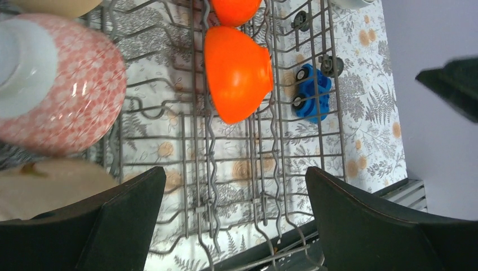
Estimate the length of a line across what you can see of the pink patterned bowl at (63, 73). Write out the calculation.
Physical size ≈ 10.1 cm
Edges: (63, 18), (63, 155)
Apparent size = 155 - 18 = 137 px
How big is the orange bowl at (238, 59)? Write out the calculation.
Physical size ≈ 9.7 cm
Edges: (231, 27), (247, 117)
Apparent size = √((247 - 231)² + (117 - 27)²) = 91 px
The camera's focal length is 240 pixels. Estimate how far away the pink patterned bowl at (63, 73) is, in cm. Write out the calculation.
Distance = focal length × physical size / apparent size = 240 × 10.1 / 137 = 17.7 cm
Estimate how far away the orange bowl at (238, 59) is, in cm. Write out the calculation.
Distance = focal length × physical size / apparent size = 240 × 9.7 / 91 = 25.6 cm
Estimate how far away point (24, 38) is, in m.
0.154
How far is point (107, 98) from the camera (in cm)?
18.4
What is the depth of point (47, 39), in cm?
15.9
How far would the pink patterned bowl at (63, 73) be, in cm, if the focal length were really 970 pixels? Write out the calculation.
Distance = focal length × physical size / apparent size = 970 × 10.1 / 137 = 71.5 cm
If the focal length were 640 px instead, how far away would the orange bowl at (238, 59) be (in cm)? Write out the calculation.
Distance = focal length × physical size / apparent size = 640 × 9.7 / 91 = 68.2 cm
